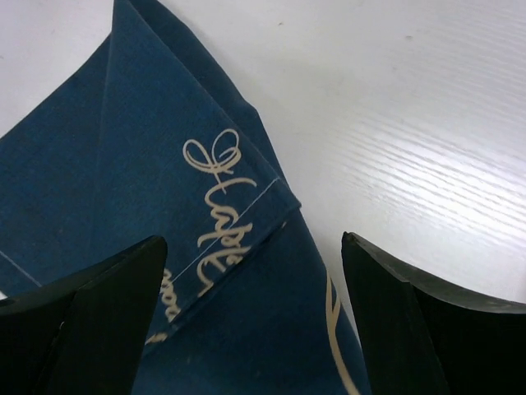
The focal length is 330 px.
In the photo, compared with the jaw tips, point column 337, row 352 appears lower.
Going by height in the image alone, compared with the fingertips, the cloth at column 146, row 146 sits higher.
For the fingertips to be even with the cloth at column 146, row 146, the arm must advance 6.9 centimetres.
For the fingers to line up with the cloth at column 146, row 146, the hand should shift 6.5 centimetres left.
